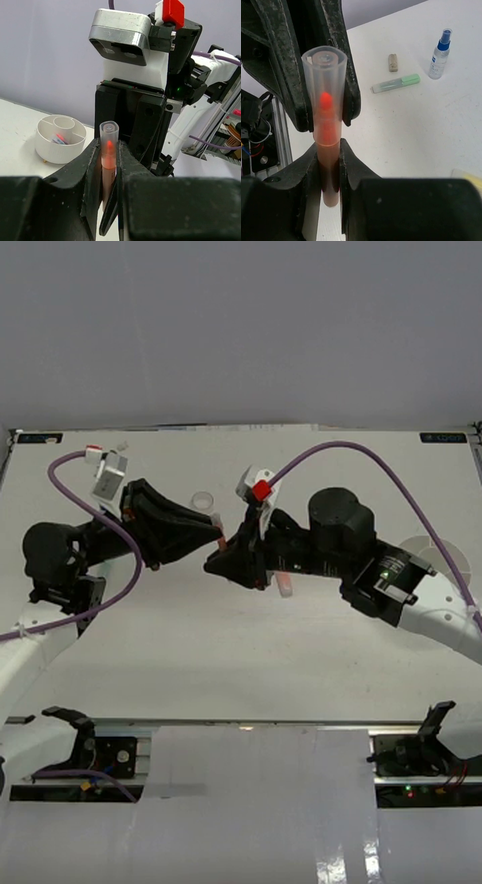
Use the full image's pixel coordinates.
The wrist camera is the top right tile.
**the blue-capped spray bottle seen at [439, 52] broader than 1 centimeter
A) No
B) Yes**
B)

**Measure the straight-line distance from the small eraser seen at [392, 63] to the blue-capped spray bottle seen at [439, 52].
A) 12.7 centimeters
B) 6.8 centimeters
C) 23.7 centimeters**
A)

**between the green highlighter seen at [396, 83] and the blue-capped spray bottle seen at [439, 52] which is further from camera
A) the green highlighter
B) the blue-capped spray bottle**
A)

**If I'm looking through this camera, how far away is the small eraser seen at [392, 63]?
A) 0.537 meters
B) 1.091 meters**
A)

